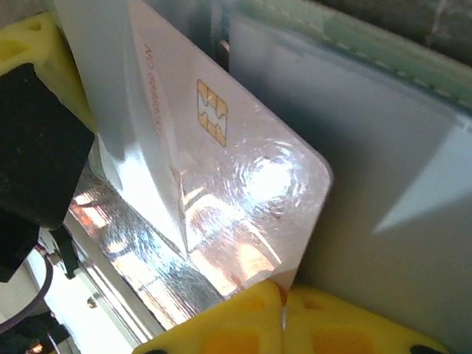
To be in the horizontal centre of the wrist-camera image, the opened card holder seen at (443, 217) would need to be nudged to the left.
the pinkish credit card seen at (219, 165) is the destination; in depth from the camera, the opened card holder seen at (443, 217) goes farther
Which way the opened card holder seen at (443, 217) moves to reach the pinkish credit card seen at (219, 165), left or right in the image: left.
